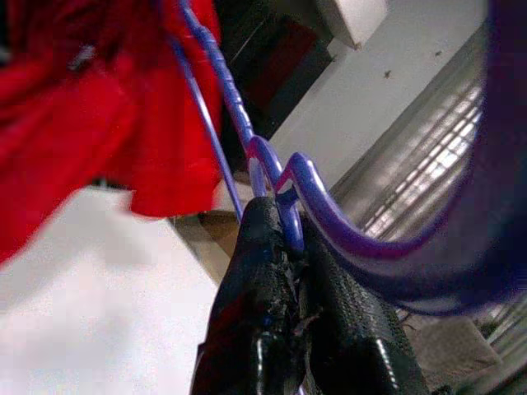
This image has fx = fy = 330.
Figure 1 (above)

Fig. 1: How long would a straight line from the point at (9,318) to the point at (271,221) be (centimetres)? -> about 37.0 cm
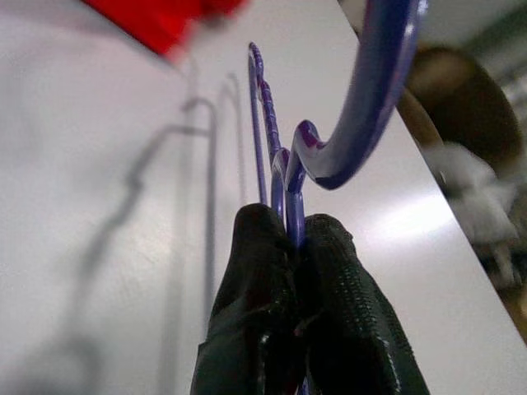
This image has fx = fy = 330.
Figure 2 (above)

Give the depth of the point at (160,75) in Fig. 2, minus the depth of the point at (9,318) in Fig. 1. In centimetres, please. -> -11.6 cm
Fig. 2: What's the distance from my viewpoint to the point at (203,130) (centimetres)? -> about 21.3 cm
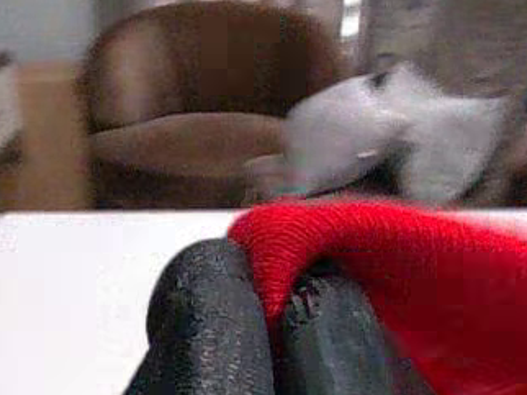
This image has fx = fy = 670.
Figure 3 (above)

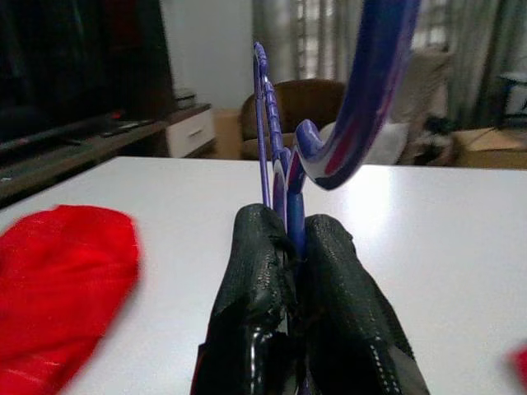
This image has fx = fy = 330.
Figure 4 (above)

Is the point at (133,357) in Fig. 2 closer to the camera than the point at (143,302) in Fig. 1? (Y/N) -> Y
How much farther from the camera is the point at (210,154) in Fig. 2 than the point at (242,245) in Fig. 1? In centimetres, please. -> 13.7 cm
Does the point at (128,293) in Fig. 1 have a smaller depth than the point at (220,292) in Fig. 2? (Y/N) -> N
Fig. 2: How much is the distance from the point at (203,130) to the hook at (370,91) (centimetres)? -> about 16.2 cm
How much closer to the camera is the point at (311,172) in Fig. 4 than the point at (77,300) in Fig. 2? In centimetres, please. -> 6.3 cm
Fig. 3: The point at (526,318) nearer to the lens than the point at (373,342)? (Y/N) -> N
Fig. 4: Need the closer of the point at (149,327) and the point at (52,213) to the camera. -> the point at (149,327)
